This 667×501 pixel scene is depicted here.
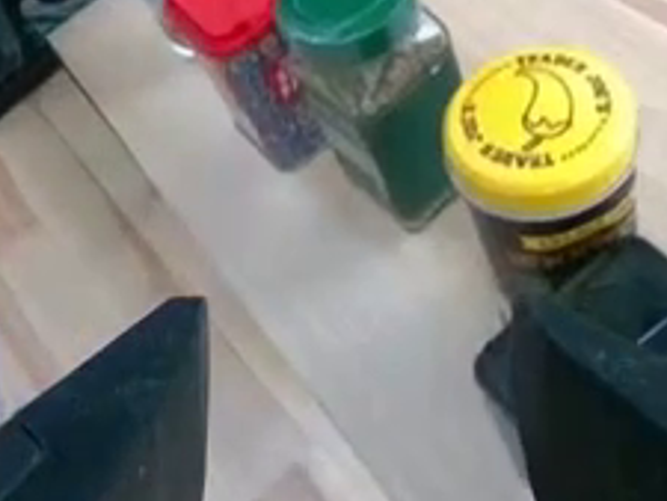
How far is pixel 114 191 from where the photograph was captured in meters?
0.620

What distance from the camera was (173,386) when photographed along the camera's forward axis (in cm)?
8.2

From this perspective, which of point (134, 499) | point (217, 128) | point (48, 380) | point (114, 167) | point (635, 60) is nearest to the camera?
point (134, 499)

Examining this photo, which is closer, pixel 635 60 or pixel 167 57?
pixel 635 60

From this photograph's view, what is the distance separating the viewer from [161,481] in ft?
0.261

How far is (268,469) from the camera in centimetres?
49.8

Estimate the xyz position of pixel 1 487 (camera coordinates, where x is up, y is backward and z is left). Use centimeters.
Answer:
(-1.5, -6.3, 2.2)

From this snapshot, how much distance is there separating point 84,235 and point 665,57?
14.87 inches

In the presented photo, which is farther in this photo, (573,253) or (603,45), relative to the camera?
(603,45)

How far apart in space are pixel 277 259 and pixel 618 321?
165mm

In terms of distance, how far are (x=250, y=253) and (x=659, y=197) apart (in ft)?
0.509

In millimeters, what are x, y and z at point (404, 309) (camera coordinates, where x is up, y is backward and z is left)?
(-21, -354, -25)

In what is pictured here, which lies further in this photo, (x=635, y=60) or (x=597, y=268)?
(x=635, y=60)

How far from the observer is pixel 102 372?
8.3 cm

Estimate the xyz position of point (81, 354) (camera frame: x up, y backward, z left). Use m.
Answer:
(-0.061, -0.567, 0.150)

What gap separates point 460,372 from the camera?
1.103ft

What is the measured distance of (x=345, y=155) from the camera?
0.353m

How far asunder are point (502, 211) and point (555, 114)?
0.029 meters

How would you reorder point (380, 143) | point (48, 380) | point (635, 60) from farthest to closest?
point (48, 380), point (635, 60), point (380, 143)

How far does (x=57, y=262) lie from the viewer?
0.607 meters

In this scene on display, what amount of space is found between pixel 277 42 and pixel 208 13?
0.028 meters

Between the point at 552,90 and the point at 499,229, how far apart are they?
4.0cm

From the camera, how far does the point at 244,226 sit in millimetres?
394
